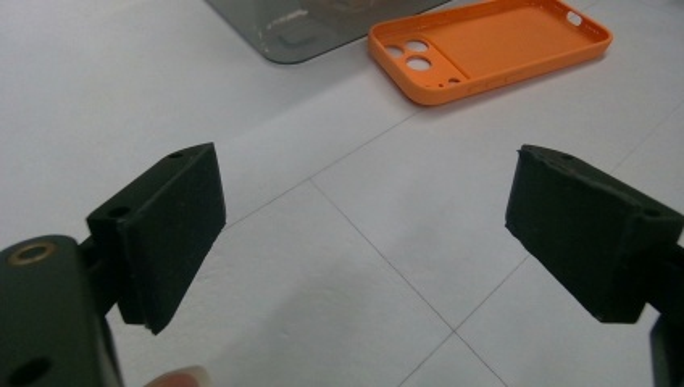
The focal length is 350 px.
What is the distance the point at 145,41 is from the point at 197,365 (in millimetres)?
221

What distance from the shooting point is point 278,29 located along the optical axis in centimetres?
21.6

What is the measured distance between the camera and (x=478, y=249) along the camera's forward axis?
0.490 ft

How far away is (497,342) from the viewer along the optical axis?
0.416 ft

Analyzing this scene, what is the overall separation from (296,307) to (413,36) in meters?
0.194

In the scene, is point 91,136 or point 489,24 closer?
point 91,136

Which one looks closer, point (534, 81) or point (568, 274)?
point (568, 274)

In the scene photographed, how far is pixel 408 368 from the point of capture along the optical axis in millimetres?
122

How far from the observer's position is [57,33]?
24.6 centimetres

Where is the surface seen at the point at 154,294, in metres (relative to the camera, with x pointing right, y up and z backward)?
(-0.037, -0.020, -0.068)

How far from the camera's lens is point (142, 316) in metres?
0.068

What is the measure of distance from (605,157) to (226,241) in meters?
0.194

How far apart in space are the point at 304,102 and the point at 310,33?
50 mm

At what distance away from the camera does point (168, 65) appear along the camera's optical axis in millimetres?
224

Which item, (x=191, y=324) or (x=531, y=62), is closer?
(x=191, y=324)

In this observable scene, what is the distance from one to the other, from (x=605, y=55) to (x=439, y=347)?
0.763 ft

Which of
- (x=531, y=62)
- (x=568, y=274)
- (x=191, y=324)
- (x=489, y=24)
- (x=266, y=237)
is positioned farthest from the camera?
(x=489, y=24)

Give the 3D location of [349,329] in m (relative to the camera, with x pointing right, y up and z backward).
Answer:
(0.003, -0.051, -0.129)

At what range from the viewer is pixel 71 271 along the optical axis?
5.6cm

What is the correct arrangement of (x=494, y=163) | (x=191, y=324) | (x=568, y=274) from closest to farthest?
(x=568, y=274), (x=191, y=324), (x=494, y=163)

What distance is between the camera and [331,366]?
0.399 feet

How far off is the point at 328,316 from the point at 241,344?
33 mm

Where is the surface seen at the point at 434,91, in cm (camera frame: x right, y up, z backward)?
(5.2, 5.6, -19.3)
